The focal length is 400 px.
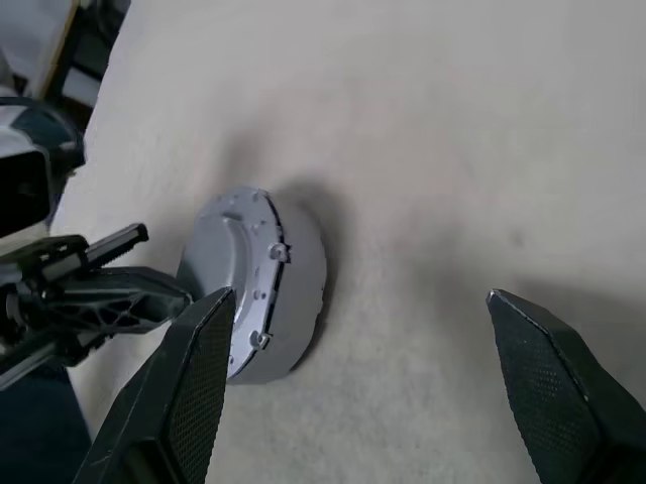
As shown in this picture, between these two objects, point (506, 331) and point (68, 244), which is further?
point (68, 244)

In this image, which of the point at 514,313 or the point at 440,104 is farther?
the point at 440,104

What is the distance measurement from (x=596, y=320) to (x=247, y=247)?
0.113 meters

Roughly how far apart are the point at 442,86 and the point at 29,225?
199 millimetres

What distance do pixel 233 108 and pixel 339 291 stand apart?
0.564 feet

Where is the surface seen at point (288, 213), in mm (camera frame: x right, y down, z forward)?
(-12, -11, 159)

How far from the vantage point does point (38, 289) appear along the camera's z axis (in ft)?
0.550

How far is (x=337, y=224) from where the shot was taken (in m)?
0.170

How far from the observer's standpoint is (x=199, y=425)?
7.2 centimetres

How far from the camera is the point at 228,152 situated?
257mm

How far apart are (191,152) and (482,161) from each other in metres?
0.227

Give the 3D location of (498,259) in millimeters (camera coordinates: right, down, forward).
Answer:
(54, 5, 119)

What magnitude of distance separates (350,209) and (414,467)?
0.313ft

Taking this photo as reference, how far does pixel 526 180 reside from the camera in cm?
11.8

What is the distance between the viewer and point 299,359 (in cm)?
16.2

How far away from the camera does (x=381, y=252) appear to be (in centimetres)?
15.0

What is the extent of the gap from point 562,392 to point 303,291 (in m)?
0.093

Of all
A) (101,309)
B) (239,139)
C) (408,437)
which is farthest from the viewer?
(239,139)

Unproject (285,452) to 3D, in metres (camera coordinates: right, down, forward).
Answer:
(-0.013, 0.082, 0.154)

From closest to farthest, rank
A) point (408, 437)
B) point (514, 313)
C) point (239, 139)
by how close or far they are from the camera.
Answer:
point (514, 313) → point (408, 437) → point (239, 139)

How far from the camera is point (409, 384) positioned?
0.127 metres

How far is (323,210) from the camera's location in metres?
0.178

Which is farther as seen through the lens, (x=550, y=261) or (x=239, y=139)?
(x=239, y=139)
